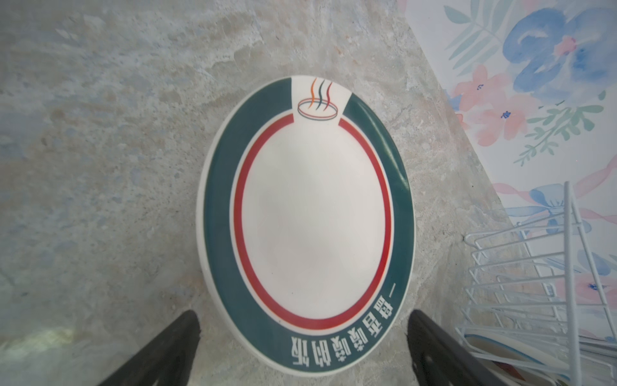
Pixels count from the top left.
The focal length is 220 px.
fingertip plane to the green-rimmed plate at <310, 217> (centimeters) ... 8.6
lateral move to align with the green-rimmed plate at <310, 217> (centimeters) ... 0.7 right
